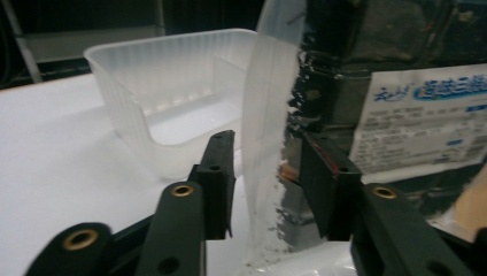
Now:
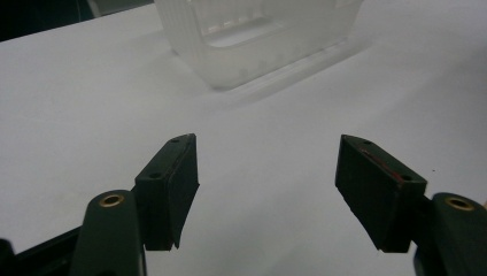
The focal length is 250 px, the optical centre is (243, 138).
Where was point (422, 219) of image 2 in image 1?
on the gripper
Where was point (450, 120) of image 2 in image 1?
hidden
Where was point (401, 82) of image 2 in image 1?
hidden
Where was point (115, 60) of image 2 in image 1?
[42, 143]
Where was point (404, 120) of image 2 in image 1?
hidden
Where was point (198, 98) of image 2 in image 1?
[143, 193]
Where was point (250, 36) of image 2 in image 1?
[201, 115]
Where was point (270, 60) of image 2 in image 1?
hidden
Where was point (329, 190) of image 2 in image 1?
out of view
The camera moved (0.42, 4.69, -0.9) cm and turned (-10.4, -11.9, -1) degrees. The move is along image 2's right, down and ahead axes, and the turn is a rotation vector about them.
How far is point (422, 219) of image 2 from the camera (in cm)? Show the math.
In image 1: it moves with the camera, so can't triangulate
Depth ≈ 6.6 cm
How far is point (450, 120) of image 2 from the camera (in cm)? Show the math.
In image 1: hidden, so can't triangulate
Depth ≈ 23.3 cm
